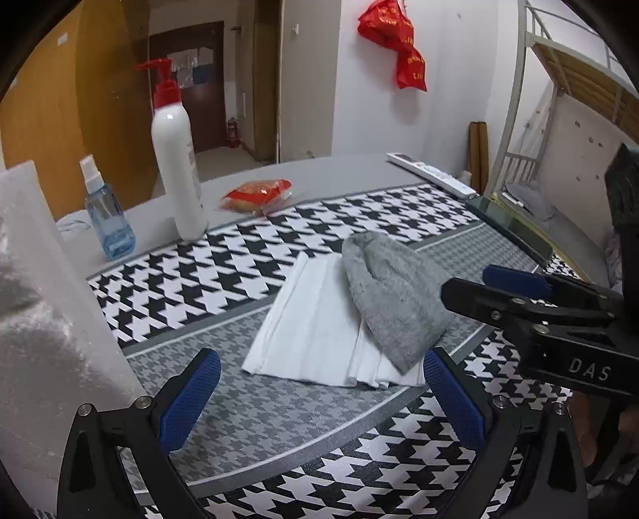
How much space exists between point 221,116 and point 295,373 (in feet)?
12.41

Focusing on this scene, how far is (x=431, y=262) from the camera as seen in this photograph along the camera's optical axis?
0.18 meters

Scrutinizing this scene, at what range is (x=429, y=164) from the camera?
5.257 ft

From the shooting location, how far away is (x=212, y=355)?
0.334ft

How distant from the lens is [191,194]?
8.34 inches

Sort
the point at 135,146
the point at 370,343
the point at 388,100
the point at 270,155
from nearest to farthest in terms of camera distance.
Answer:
the point at 370,343, the point at 388,100, the point at 135,146, the point at 270,155

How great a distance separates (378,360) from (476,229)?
0.26 metres

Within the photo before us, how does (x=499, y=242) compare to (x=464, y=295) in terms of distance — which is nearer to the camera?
(x=464, y=295)

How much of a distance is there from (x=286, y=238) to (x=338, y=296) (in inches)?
3.63

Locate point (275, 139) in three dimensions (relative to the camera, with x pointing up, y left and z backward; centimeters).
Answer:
(153.9, 50.9, -238.2)

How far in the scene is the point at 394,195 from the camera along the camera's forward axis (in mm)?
339

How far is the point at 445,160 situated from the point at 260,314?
2065 mm

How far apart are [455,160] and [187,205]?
2194 millimetres

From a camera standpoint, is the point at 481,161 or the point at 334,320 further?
the point at 481,161

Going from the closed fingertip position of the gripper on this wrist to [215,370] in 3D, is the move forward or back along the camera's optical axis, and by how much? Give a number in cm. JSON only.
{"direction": "back", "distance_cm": 2.7}

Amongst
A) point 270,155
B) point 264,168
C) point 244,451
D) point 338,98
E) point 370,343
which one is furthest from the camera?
point 270,155

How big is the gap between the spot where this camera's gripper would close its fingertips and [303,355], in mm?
34

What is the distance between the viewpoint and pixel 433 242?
25.8cm

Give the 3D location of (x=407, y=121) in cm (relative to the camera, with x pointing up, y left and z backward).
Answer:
(99.5, -54.7, -126.9)

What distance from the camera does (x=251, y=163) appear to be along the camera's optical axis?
2.45 meters

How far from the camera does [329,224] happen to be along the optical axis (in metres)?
0.27

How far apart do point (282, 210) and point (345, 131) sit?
114.5 cm

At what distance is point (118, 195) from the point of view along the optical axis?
3.511 feet

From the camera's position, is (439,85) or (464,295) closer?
(464,295)

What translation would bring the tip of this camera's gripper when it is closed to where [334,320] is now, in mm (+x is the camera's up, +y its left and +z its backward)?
(3, -10, -49)

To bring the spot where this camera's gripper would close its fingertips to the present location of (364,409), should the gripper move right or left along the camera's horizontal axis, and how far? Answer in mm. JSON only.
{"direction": "right", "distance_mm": 26}

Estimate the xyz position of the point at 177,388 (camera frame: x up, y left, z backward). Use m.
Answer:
(-0.041, 0.054, -0.074)
